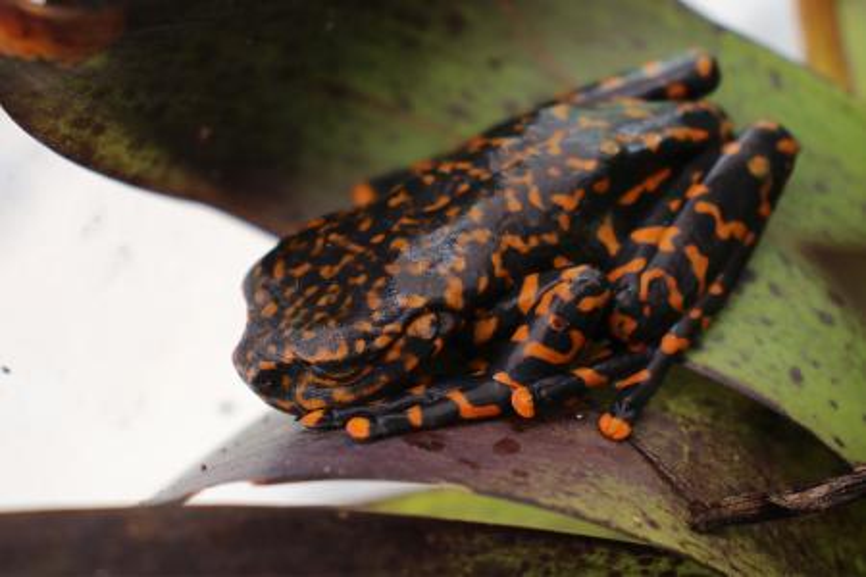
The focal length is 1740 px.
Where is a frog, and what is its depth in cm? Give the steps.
Pixel: (520, 264)
Edges: (247, 379), (797, 145)
Size in pixels = sqrt((797 - 247)^2 + (379 - 145)^2) = 598 px
True size: about 3.8 cm
Distance = focal length * true size / size in pixels = 1740 * 3.8 / 598 = 11.1 cm
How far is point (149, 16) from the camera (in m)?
0.11
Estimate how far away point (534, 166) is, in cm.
11.3
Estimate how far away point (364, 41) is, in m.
0.12
